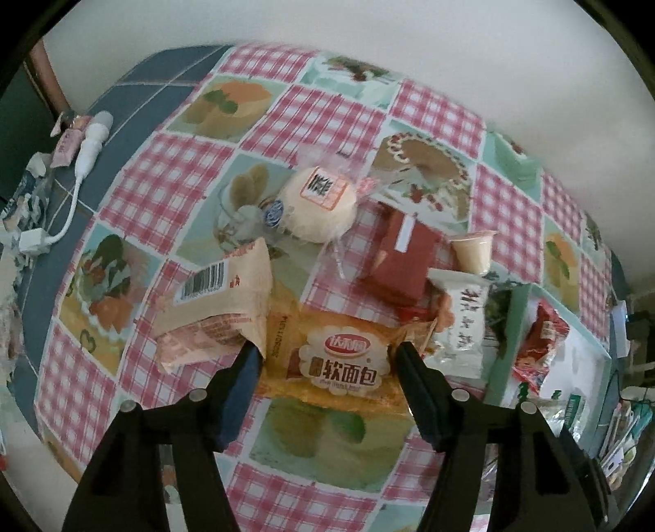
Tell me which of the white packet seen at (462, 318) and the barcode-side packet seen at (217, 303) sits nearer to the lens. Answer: barcode-side packet
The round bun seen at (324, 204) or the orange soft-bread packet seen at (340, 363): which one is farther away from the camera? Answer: round bun
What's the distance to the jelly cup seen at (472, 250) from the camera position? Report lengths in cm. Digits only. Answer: 18.1
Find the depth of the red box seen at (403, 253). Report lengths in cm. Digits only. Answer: 17.9
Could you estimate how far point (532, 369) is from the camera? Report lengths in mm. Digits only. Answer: 167
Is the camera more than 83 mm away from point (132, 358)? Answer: Yes
